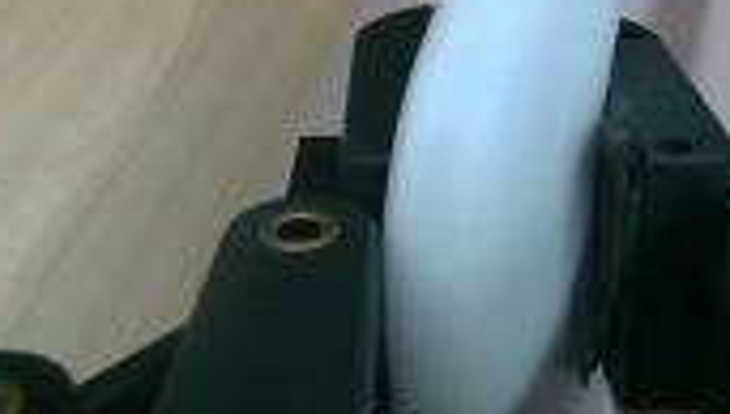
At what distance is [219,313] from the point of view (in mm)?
72

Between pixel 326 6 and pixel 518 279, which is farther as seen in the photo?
pixel 326 6

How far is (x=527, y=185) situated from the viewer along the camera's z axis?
8.9cm

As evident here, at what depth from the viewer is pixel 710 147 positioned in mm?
85

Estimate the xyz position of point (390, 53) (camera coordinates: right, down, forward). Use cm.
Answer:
(0.3, -1.9, 11.2)

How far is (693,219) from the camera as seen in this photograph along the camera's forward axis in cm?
8.5

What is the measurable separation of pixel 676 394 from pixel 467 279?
0.080 ft

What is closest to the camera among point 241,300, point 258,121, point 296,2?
point 241,300

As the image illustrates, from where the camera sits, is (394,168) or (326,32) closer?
(394,168)

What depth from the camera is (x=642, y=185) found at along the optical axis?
0.084 metres

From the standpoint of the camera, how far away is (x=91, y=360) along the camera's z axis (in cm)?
31.1

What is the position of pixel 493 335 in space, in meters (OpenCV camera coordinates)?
(0.012, 0.012, 0.090)

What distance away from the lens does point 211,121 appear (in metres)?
0.353

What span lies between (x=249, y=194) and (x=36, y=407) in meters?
0.278

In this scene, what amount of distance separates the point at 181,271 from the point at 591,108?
0.249m

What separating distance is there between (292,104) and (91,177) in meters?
0.078

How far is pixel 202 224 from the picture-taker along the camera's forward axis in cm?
33.5

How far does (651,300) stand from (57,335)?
0.850ft

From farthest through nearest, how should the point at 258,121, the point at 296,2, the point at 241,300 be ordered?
the point at 296,2
the point at 258,121
the point at 241,300

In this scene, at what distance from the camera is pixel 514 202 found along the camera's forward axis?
0.089 meters

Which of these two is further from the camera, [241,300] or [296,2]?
[296,2]

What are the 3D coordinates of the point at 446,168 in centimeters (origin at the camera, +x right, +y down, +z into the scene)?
(0.8, -0.4, 8.8)
